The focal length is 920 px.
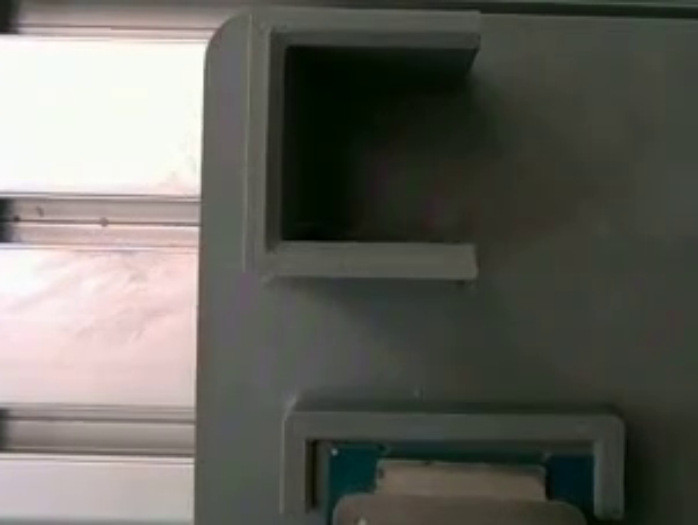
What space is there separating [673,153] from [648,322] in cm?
3.1

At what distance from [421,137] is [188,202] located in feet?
0.152

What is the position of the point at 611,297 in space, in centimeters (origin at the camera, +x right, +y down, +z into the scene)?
(4.8, 0.6, 16.7)

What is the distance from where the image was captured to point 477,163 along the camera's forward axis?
16.7 centimetres

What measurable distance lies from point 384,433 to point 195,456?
37 mm

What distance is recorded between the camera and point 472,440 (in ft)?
0.511

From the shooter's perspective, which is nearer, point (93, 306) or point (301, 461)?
point (301, 461)

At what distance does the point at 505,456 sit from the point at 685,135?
0.067 m

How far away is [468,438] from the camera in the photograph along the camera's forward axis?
0.156 m

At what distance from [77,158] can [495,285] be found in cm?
8.3

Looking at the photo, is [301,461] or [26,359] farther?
[26,359]

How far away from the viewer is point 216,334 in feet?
0.556

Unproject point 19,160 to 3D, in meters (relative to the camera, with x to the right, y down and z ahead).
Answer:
(-0.063, -0.020, 0.178)

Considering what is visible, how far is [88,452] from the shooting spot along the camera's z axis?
181 millimetres

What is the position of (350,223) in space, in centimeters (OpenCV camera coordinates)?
(0.0, -0.7, 16.8)

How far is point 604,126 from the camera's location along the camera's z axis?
0.545 ft

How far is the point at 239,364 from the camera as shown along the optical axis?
16.9 centimetres

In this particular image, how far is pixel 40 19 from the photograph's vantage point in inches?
7.10

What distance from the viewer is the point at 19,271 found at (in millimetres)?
178

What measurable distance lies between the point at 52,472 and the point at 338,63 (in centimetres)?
9.7

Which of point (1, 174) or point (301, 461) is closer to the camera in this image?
point (301, 461)
